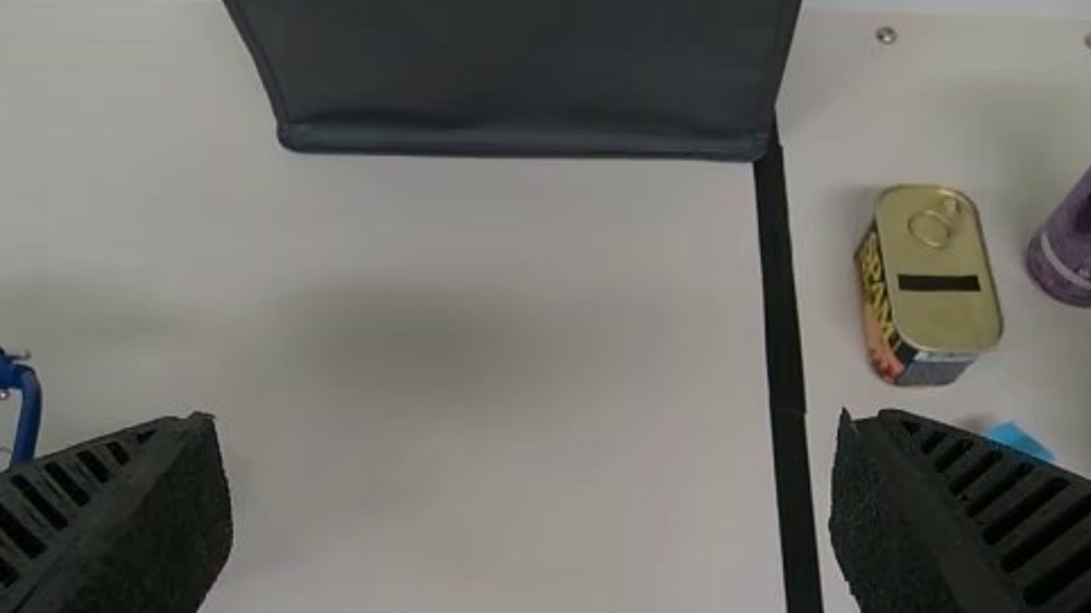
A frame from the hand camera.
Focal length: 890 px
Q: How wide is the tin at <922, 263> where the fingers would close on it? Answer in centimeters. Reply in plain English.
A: Probably around 6.3 cm.
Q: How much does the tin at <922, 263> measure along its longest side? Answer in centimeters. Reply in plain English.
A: It comes to about 10.9 cm.
